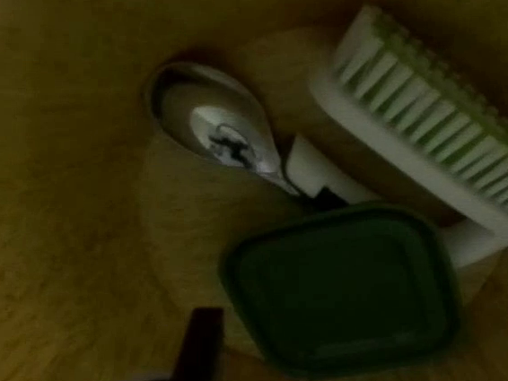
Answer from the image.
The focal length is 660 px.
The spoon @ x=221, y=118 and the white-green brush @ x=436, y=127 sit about 0.075 m from each other.
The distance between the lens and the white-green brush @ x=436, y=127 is 0.225 m.
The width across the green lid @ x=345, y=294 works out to 0.088 m.
